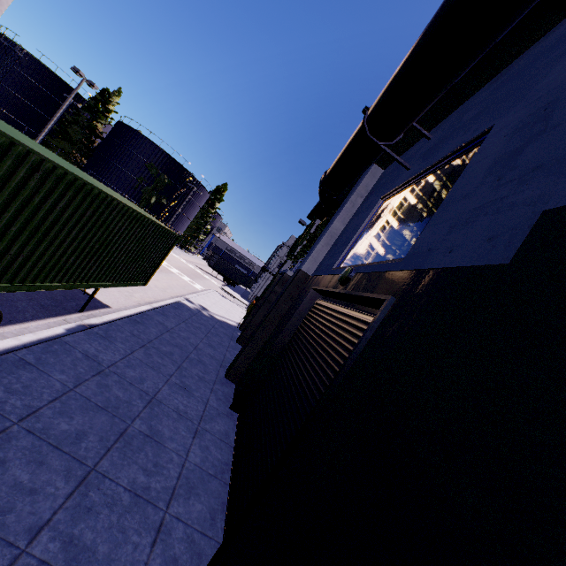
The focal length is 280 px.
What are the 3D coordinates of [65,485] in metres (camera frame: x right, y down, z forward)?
(-2.84, 2.64, 3.70)

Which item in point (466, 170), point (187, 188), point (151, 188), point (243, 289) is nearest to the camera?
point (466, 170)

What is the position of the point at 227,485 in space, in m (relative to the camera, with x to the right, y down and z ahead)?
(-1.09, 3.97, 5.56)

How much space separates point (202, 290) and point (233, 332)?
10.8 meters

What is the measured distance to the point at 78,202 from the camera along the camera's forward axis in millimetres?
5176

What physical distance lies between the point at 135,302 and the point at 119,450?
8.98 meters

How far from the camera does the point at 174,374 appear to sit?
8.27 metres

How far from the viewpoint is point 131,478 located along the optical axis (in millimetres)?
4367

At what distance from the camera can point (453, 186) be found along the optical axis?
4359 mm

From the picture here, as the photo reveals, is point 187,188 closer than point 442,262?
No

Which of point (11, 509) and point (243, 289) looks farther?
point (243, 289)

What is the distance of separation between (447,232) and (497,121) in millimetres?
2353

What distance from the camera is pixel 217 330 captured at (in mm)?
16328

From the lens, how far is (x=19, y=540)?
2934mm

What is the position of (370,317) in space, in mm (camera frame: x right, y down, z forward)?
(1483, 574, 4770)

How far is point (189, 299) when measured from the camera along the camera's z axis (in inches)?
754

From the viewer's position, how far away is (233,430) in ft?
24.7

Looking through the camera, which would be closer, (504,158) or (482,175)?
(504,158)

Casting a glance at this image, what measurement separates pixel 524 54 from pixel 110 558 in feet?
32.7

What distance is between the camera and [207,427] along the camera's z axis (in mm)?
6887

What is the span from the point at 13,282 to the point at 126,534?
4.43 meters

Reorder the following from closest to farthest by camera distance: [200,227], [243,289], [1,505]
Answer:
[1,505]
[200,227]
[243,289]

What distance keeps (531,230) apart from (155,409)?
700 cm
